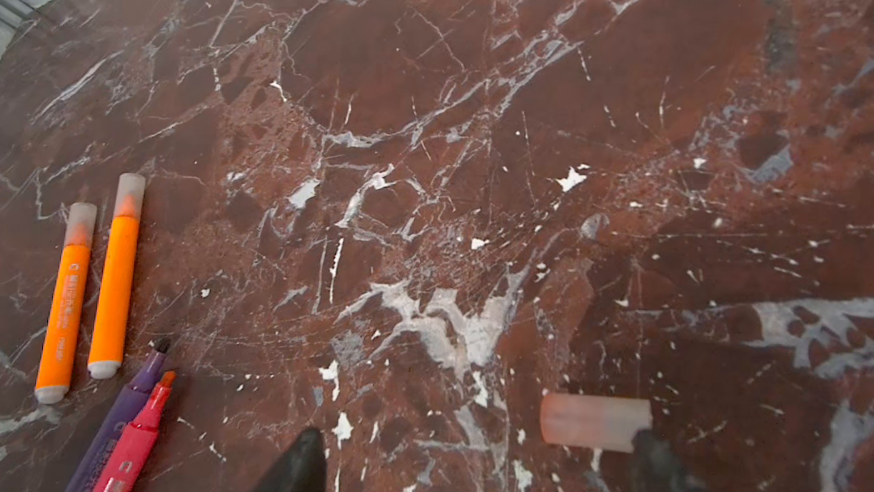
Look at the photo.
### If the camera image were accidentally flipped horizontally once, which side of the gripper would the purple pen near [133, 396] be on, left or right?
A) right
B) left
A) right

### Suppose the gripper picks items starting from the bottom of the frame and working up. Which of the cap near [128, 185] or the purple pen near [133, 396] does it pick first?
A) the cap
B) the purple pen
B) the purple pen

